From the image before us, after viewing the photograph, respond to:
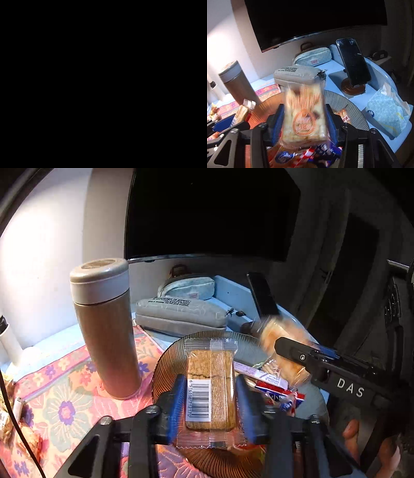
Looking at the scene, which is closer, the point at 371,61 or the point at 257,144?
the point at 257,144

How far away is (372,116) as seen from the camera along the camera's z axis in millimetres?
208

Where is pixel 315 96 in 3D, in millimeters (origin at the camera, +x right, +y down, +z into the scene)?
(6, 15, 113)

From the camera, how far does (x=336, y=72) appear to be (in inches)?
16.53

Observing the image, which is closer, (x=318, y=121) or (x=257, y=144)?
(x=257, y=144)

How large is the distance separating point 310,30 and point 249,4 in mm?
283

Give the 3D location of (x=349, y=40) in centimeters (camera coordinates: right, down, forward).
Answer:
(13.6, -15.0, 29.6)

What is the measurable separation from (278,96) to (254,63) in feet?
1.056

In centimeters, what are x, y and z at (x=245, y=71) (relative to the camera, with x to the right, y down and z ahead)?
(-35.3, -6.8, 45.4)

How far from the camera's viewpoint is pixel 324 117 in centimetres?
10.0

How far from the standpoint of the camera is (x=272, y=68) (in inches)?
20.13

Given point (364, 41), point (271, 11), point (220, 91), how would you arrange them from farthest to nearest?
point (364, 41), point (220, 91), point (271, 11)

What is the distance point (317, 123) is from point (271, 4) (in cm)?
40.3

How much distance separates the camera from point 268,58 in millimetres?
472

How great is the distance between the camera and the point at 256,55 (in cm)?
43.7

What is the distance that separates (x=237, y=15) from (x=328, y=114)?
539 millimetres

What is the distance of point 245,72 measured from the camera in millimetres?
458

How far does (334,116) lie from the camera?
93 mm

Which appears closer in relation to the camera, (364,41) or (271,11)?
(271,11)

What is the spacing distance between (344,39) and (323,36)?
255 mm

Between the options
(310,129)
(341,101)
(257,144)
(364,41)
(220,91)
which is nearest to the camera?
(257,144)

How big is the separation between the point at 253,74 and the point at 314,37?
1.310 ft

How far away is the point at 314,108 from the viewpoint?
104 millimetres
